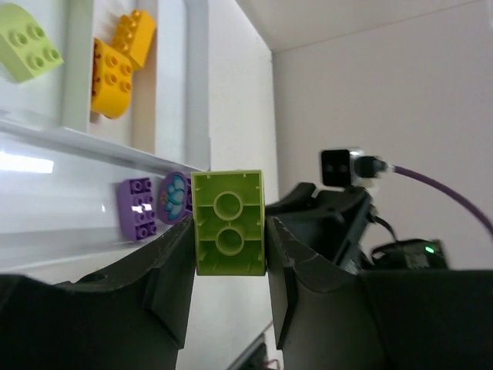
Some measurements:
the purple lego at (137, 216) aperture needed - 0.032 m
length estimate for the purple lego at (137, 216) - 0.061 m
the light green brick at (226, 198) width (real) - 0.030 m
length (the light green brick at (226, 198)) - 0.046 m
